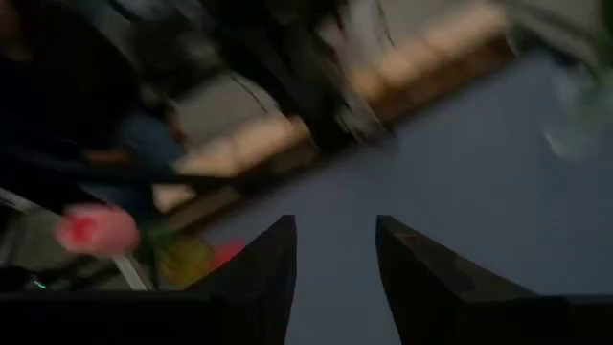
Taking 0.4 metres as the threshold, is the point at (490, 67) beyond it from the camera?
Yes
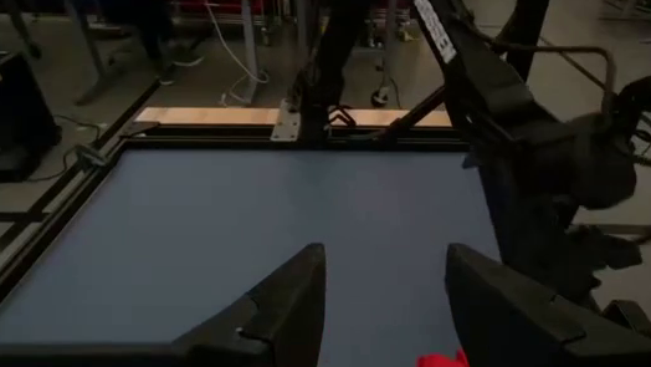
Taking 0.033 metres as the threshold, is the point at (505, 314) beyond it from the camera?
Yes
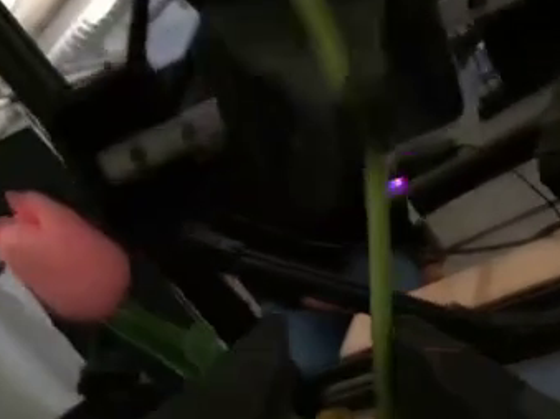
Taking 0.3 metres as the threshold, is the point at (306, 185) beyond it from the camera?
No
